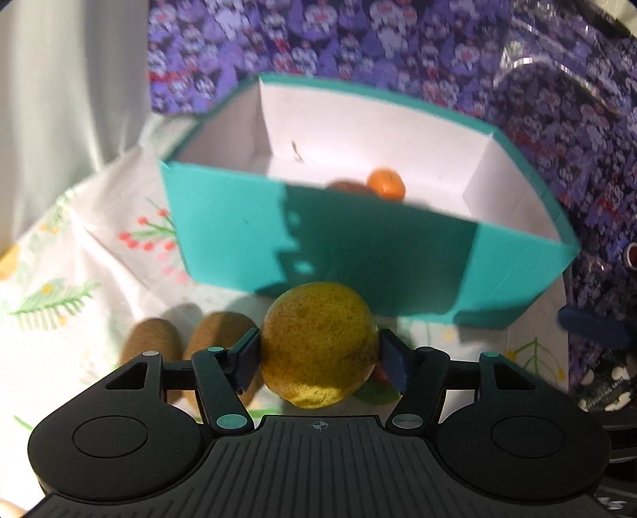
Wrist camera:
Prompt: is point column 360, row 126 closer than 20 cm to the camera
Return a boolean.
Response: False

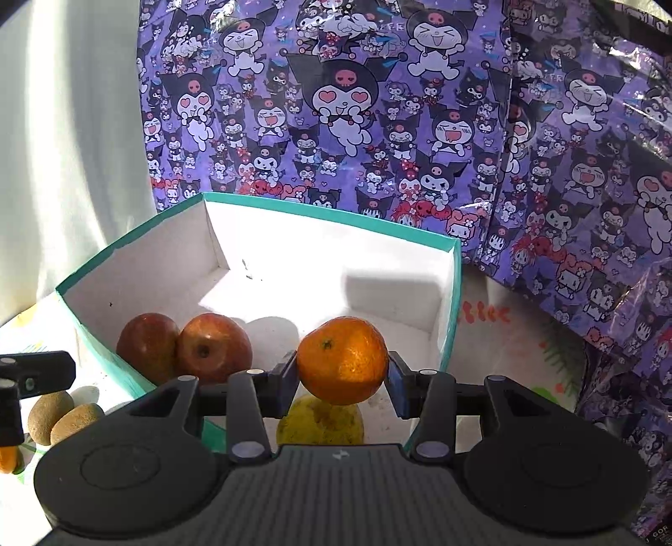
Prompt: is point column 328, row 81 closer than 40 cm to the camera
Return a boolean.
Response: True

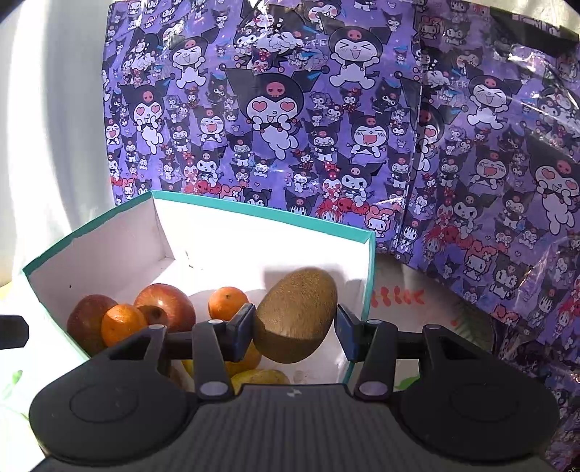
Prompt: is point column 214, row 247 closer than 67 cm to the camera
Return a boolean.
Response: True

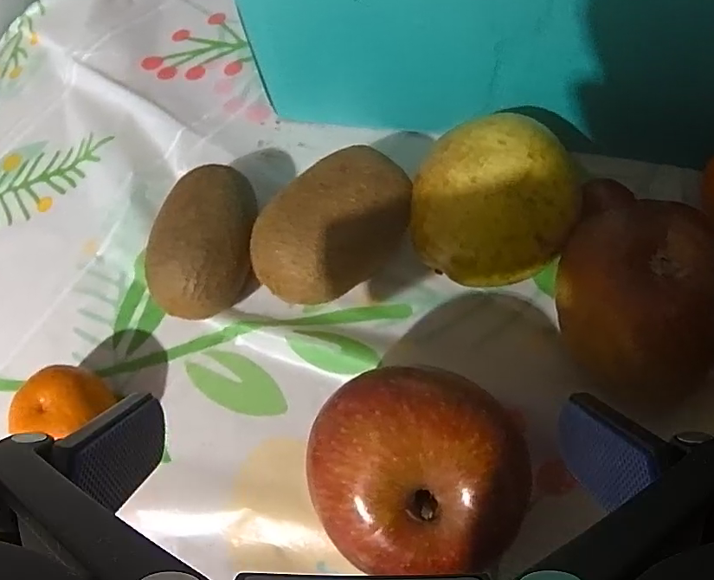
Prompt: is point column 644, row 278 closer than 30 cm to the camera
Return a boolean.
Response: True

